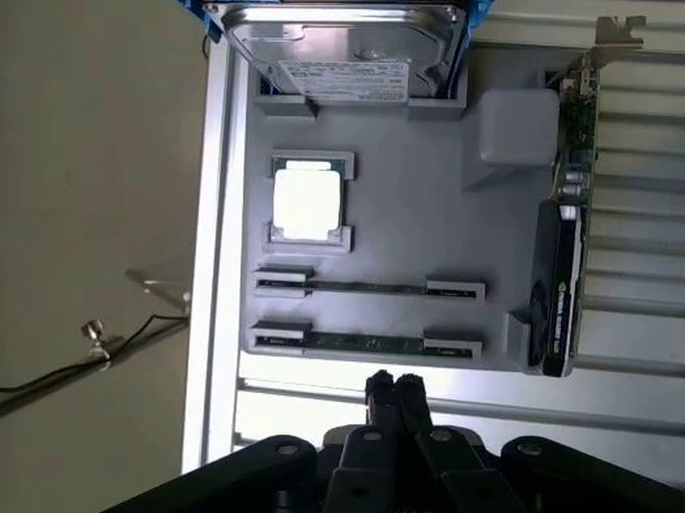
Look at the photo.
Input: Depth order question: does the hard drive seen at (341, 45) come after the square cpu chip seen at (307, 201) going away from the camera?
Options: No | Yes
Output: No
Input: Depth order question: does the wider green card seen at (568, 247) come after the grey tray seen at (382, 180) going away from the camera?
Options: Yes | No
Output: No
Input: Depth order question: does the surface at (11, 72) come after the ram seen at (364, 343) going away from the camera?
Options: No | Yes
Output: Yes
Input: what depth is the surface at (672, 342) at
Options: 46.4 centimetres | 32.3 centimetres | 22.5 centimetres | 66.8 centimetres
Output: 32.3 centimetres
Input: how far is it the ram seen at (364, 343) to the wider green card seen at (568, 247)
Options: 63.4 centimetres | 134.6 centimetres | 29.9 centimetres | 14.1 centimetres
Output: 14.1 centimetres
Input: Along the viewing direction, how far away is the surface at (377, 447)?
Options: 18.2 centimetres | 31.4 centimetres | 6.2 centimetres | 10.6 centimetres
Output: 10.6 centimetres
